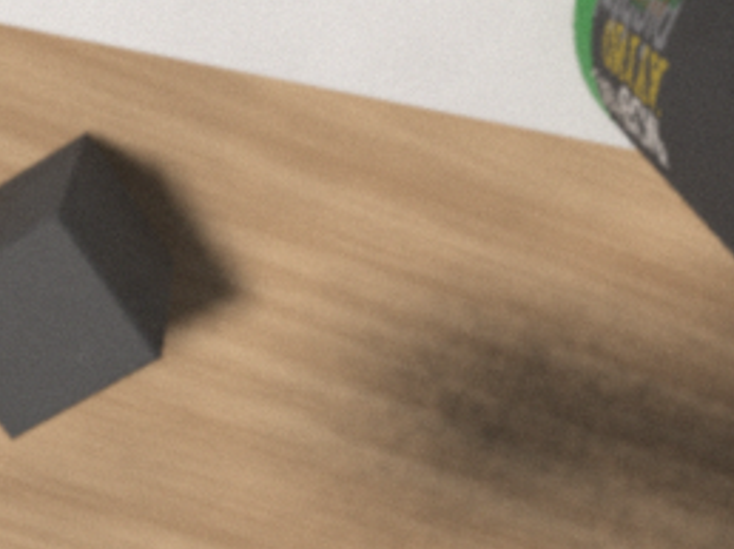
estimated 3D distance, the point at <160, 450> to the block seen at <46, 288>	82 millimeters
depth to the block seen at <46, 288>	225 millimeters
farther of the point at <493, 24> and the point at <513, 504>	the point at <513, 504>
